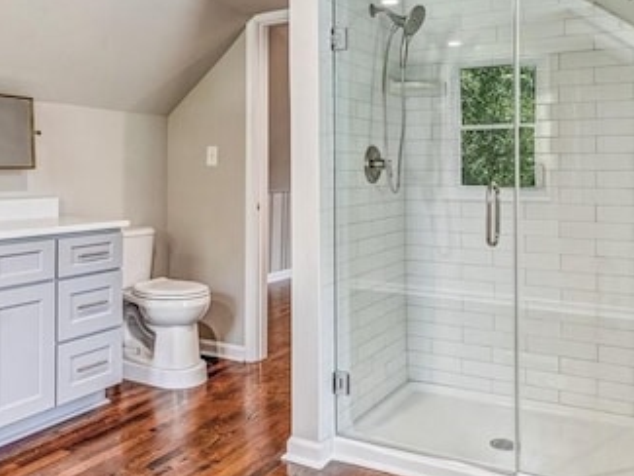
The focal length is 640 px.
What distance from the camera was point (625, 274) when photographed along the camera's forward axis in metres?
2.60

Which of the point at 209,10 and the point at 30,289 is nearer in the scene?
the point at 30,289

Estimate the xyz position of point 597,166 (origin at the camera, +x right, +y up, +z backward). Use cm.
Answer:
(118, 30, -265)

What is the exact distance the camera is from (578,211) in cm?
273

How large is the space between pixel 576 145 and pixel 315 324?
4.40 ft

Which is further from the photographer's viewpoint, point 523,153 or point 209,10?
point 209,10

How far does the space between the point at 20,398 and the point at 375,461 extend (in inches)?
57.8

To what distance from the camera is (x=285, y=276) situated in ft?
21.4

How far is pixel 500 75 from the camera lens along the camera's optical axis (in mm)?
2753

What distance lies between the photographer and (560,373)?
280 centimetres

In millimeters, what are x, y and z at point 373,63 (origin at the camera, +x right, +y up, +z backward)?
(261, 804, -2871)

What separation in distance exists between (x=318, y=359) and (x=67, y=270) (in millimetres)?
1212

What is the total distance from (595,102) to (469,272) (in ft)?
3.15

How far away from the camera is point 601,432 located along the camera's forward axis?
8.64 feet

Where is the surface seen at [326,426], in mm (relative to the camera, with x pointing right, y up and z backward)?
(41, -745, -2605)

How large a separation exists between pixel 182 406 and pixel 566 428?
1.75 metres

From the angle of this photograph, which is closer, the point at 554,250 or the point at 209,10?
the point at 554,250

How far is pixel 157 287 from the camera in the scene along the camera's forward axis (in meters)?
3.50

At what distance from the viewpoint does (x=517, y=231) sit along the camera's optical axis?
2.73m

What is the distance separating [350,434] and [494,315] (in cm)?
90

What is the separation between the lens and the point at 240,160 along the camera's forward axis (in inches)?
148
